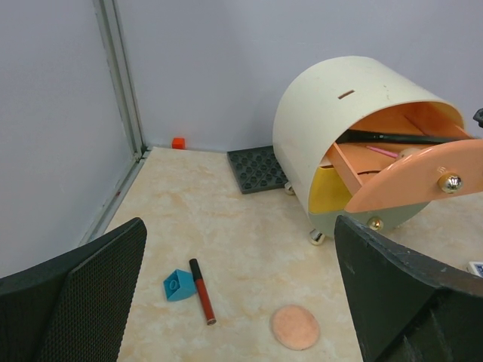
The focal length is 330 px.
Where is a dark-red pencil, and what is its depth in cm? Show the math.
Location: (198, 278)
Opposite edges: (192, 259), (212, 324)
Apparent size = √((212 − 192)² + (324 − 259)²) = 68 px
True size ≈ 10.2 cm
Distance from the camera = focal length × true size ÷ apparent size = 330 × 10.2 ÷ 68 = 49.5 cm
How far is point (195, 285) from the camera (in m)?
0.47
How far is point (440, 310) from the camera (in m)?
0.07
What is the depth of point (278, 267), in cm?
50.5
